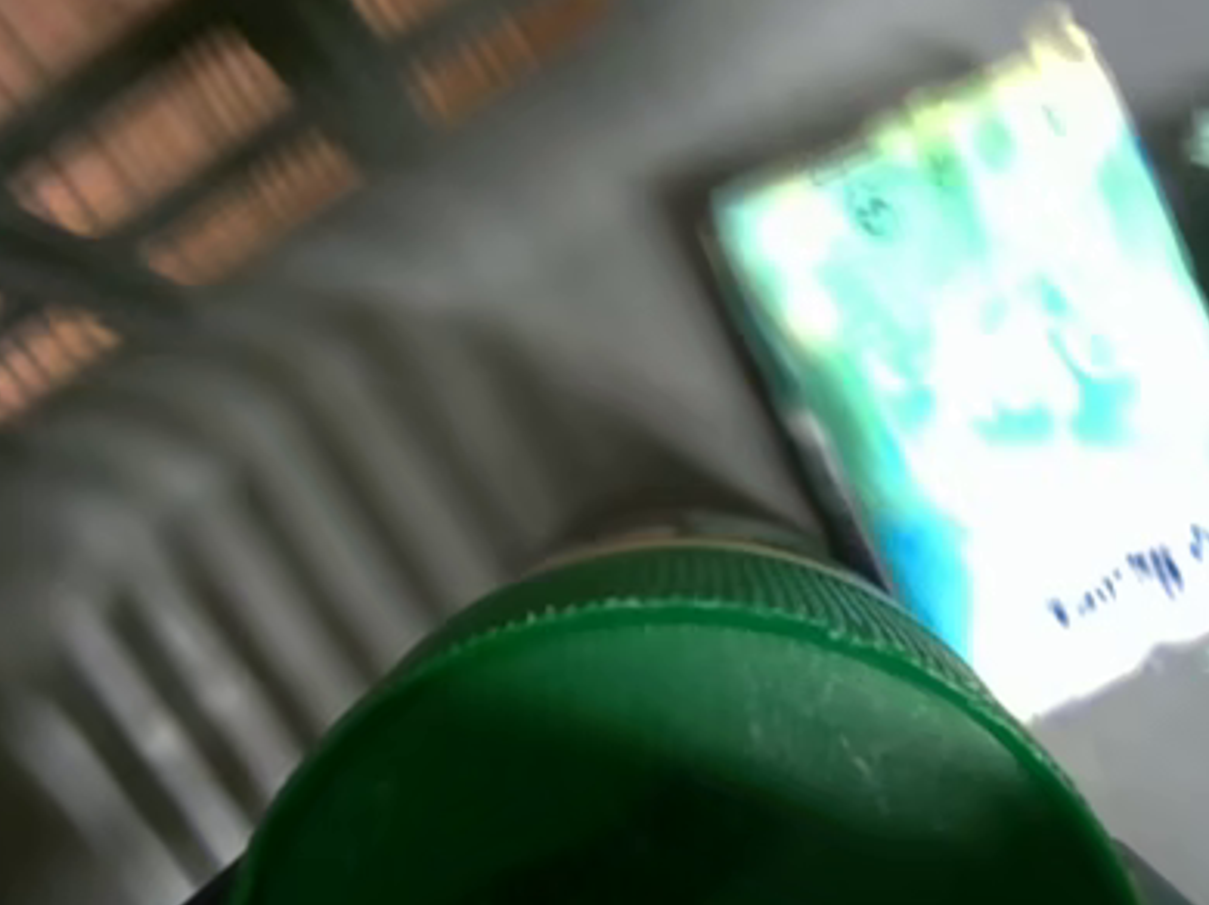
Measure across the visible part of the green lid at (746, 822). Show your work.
Physical span ≈ 5.3 cm
Edge pixels: (265, 822), (1095, 822)
Span in pixels = 1095 − 265 = 830 px
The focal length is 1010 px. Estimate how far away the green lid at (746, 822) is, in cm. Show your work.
Depth = focal length × physical span ÷ span in pixels = 1010 × 5.3 ÷ 830 = 6.4 cm
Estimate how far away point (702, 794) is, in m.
0.063
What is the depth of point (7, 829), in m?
0.146
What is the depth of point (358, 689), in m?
0.152
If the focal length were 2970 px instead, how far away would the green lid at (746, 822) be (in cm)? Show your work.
Depth = focal length × physical span ÷ span in pixels = 2970 × 5.3 ÷ 830 = 19.0 cm
